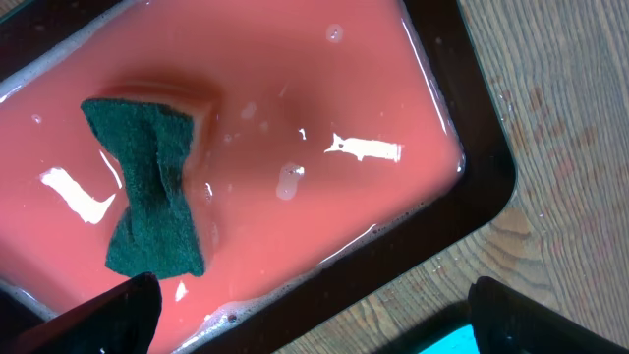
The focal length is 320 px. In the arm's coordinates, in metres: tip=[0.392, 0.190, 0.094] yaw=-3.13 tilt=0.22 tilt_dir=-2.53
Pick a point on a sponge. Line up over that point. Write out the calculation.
Sponge: at (142, 131)
Going straight down, the gripper lands at: (284, 184)
Offset right in the picture ≈ -0.064 m
Offset up in the picture ≈ 0.036 m
Picture right, in the arm's axes = (cos(yaw), sin(yaw)) = (cos(-3.13), sin(-3.13)) = (-1.000, -0.012)
Picture up, in the arm's axes = (-sin(yaw), cos(yaw)) = (0.012, -1.000)
Move = offset right × picture right + offset up × picture up = -0.064 × (-1.000, -0.012) + 0.036 × (0.012, -1.000) = (0.064, -0.035) m
Target = tip + move = (0.392, 0.190) + (0.064, -0.035) = (0.456, 0.155) m
Length of the move = √(0.064² + (-0.035)²) = 0.073 m
Already lined up (within 0.02 m)? 0.073 ≥ 0.02, so no
